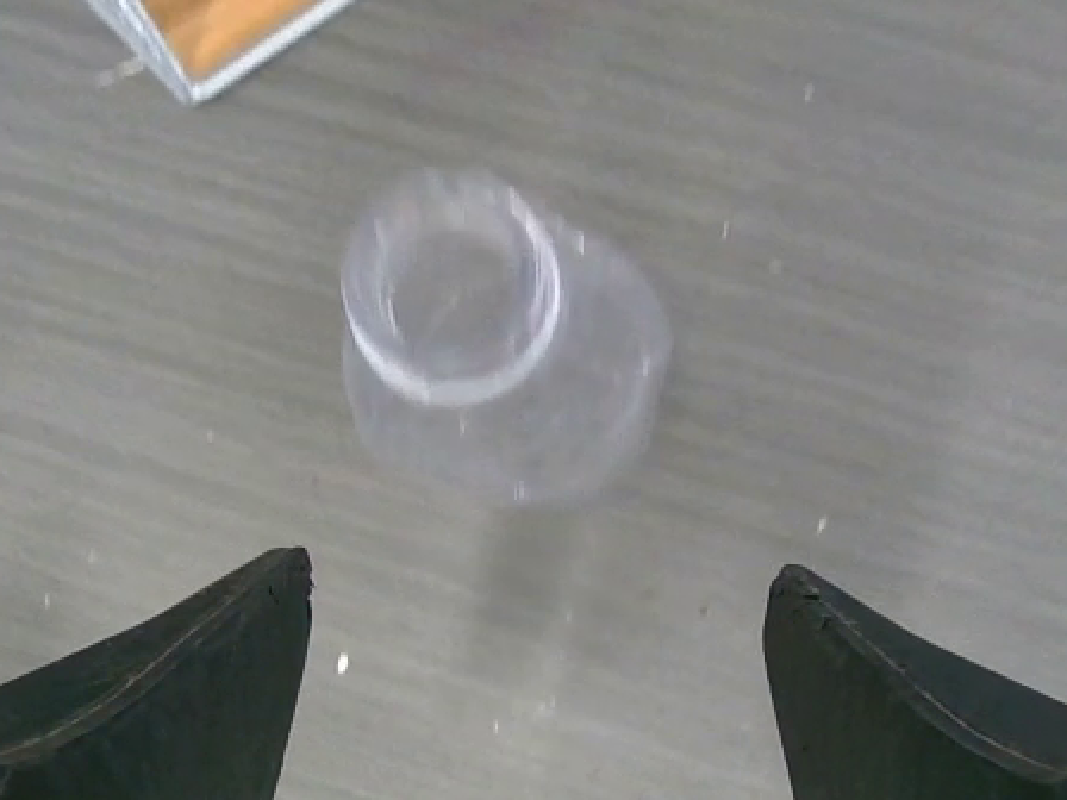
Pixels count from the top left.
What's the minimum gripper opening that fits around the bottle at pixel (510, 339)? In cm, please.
Approx. 12.1cm.
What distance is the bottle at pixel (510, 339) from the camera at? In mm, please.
Approx. 332mm.
